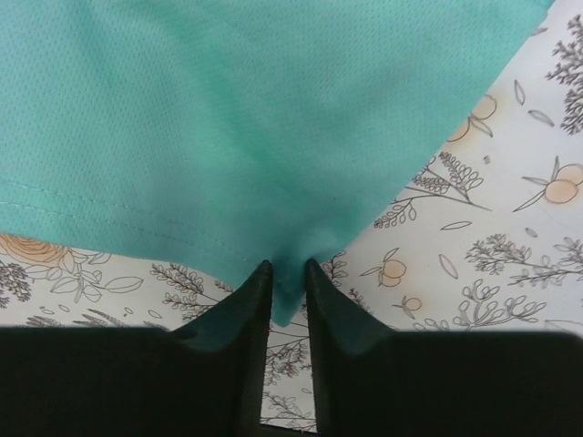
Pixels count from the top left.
Between point (383, 88) and point (222, 208), how much farther out is the latter in millimetres?
25 millimetres
How much distance separates the camera from point (314, 63) in millimetres?
111 millimetres
Is it point (400, 156) or point (82, 296) that's farther from the camera?
point (82, 296)
Checking: how far is point (530, 215) from my camera right now in millimetres?
132 millimetres
Does point (17, 142) sit beyond the 60 millimetres mark from the camera? (Y/N)
Y
